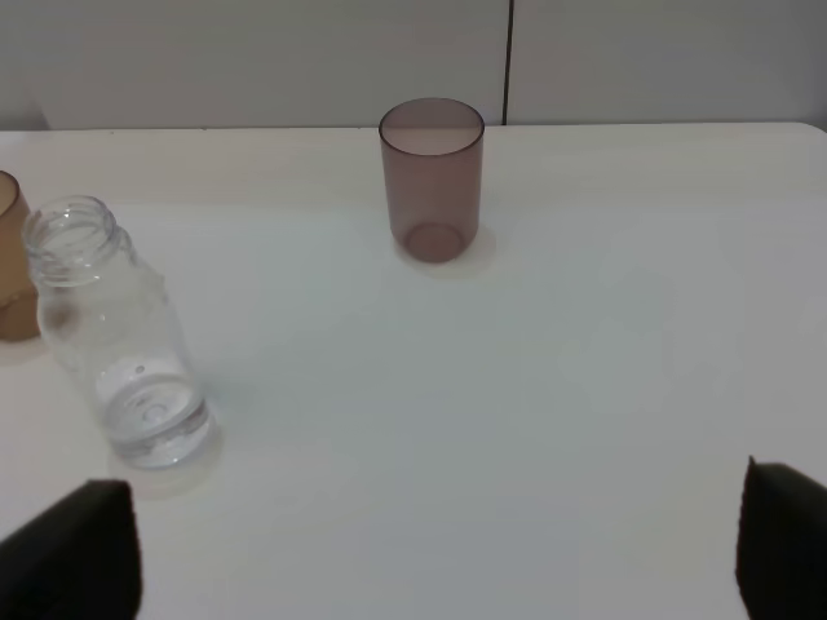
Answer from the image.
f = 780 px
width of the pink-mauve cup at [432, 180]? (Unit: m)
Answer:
0.063 metres
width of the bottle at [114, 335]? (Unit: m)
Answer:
0.061 metres
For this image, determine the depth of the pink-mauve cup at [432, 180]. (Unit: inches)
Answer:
19.7 inches
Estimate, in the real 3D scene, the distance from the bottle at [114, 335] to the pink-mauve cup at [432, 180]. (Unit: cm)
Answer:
21.8 centimetres
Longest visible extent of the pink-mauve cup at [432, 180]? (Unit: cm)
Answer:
11.1 centimetres
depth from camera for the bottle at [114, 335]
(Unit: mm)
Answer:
380 millimetres
